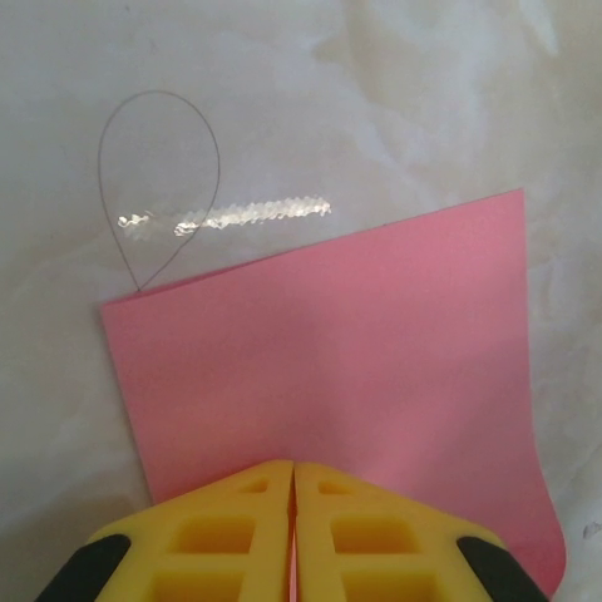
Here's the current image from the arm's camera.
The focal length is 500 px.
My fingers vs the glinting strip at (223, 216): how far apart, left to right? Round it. 1 centimeter to the left.
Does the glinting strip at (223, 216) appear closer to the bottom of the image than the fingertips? No.
